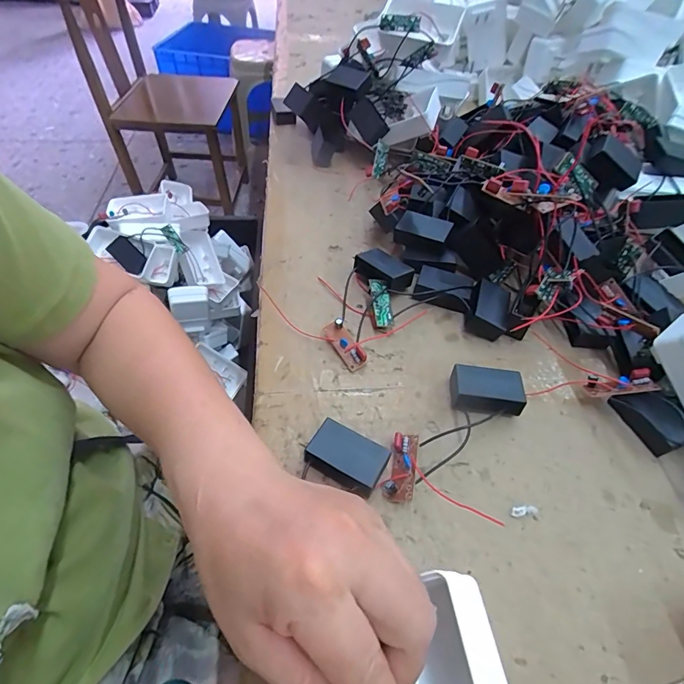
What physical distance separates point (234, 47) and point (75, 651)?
81.42 inches

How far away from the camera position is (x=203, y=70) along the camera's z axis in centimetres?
195.4

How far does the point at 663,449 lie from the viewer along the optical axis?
28.4 cm

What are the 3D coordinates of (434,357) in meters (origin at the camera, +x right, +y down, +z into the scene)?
(0.074, 0.013, 0.331)

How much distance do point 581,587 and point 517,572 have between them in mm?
36

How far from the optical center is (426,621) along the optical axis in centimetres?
15.9

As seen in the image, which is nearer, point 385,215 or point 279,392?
point 279,392

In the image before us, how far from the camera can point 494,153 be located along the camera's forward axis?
1.408 ft

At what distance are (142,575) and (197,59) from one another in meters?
2.278

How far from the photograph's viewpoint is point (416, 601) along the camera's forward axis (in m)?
0.162

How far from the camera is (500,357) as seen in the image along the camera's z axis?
0.335 metres

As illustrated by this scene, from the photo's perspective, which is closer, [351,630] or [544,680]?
[351,630]

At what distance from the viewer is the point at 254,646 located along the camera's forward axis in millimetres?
158

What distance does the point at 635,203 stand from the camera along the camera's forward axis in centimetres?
39.5

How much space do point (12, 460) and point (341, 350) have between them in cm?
21.3

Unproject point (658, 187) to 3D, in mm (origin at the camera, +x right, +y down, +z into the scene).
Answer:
(315, -153, 412)

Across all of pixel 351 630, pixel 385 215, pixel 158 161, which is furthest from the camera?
pixel 158 161

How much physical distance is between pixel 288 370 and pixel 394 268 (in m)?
0.131

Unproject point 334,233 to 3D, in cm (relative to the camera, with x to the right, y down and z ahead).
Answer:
(-0.8, -11.2, 42.8)

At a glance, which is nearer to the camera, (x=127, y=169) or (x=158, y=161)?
(x=127, y=169)

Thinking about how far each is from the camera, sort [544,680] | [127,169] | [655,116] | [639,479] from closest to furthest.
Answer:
[544,680] < [639,479] < [655,116] < [127,169]

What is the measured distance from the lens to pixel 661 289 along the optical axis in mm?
370

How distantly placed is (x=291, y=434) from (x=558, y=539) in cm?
17.8
